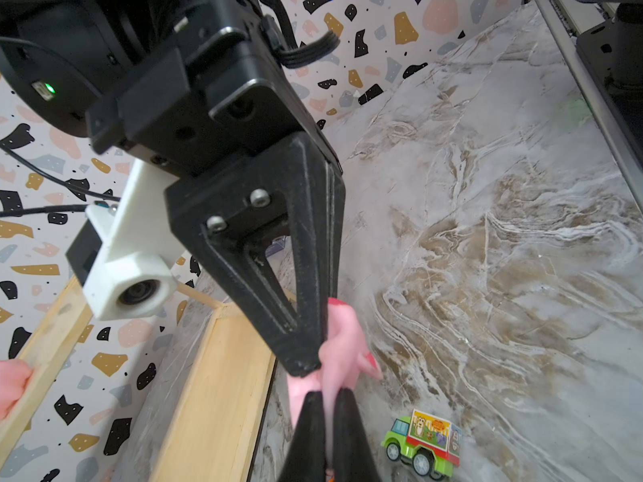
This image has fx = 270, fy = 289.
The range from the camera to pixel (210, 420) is 33.6 centimetres.
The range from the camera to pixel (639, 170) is 21.3 centimetres.
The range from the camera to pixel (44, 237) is 49.4 centimetres.
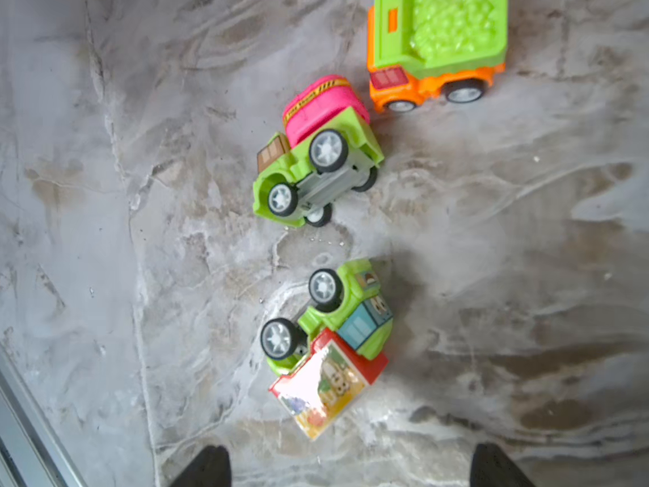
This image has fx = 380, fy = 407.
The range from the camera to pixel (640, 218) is 10.7 centimetres.
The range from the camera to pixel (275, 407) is 16.3 centimetres.
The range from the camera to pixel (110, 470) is 20.9 centimetres.
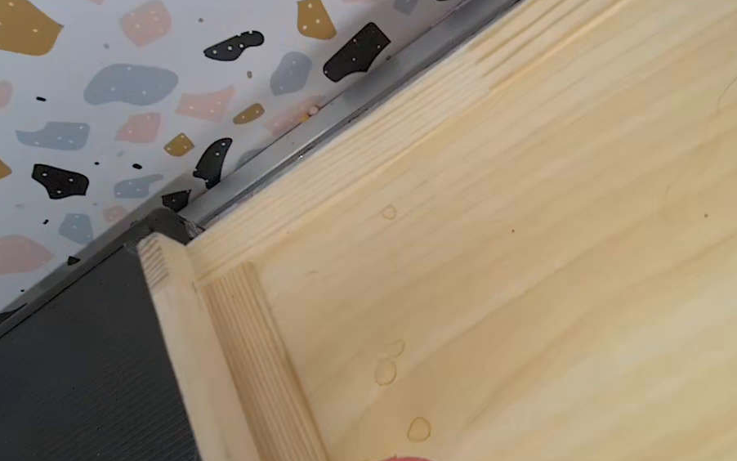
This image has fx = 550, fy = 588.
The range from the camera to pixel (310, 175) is 19.5 centimetres.
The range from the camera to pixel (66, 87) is 40.0 centimetres.
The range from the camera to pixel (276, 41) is 44.0 centimetres.
